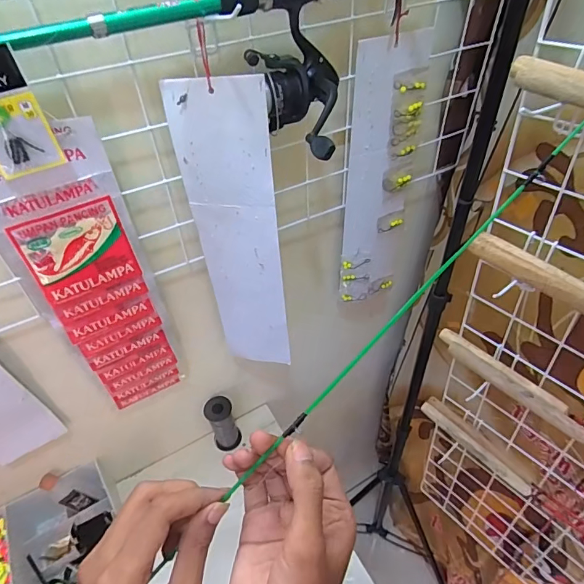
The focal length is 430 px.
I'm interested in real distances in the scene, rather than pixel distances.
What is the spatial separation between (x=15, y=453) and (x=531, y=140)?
0.82 meters

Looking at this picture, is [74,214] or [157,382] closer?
[74,214]

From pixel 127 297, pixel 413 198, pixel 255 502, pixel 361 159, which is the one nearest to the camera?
pixel 255 502

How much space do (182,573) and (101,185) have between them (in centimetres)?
34.4

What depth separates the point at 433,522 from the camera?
118.3 centimetres

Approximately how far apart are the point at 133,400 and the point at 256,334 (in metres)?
0.21

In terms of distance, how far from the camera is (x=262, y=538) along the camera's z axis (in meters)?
0.29

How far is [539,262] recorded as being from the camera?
1.438ft

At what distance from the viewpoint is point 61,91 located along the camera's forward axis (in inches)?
14.58

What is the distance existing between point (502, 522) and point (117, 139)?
0.88m

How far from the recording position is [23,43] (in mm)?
315

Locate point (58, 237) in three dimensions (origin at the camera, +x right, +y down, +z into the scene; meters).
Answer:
(-0.234, -0.055, 0.429)

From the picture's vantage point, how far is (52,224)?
0.42 m

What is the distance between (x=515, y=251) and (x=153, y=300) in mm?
419

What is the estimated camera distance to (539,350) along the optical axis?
65.8cm

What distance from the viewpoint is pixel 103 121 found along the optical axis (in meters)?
0.40

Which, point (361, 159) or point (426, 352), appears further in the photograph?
point (426, 352)

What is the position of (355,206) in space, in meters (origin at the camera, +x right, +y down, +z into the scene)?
(0.091, -0.122, 0.615)

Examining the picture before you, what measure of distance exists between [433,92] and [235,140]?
321mm

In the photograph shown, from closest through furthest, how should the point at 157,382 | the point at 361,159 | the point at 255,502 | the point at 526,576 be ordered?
the point at 255,502 → the point at 361,159 → the point at 157,382 → the point at 526,576

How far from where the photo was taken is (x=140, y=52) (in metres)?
0.40

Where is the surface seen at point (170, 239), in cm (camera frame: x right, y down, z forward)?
(-15.4, -6.7, 54.4)
